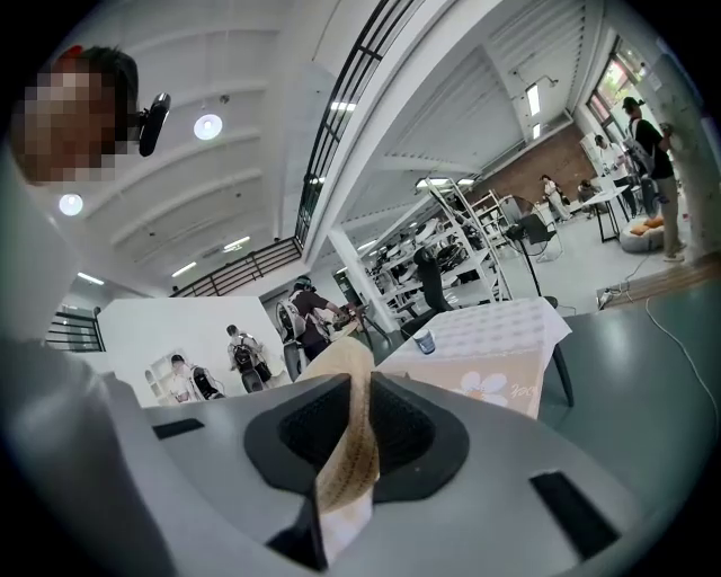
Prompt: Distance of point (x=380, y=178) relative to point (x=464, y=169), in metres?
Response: 2.86 m

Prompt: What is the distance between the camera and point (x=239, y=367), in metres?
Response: 2.19 m

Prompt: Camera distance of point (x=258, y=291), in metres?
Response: 4.34 m

